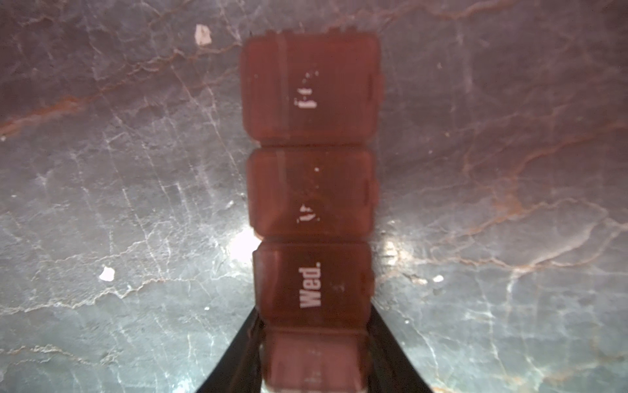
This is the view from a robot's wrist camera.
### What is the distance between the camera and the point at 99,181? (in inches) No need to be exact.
4 inches, roughly.

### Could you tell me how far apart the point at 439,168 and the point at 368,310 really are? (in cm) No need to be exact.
About 6 centimetres.

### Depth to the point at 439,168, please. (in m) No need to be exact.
0.09 metres or so.

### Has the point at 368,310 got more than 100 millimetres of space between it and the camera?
no

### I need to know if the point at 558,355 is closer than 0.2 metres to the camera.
yes

